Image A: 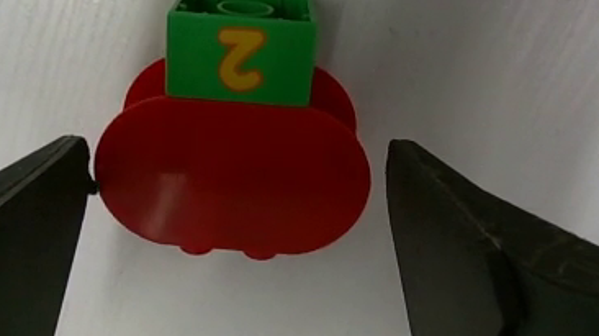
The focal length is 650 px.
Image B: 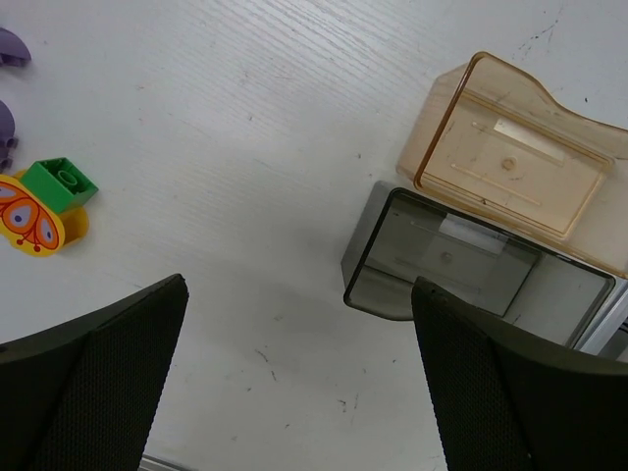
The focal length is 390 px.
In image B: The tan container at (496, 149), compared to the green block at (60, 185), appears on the right side in the image.
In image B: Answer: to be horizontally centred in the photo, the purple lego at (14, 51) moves right.
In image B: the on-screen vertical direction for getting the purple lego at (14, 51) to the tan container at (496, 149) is down
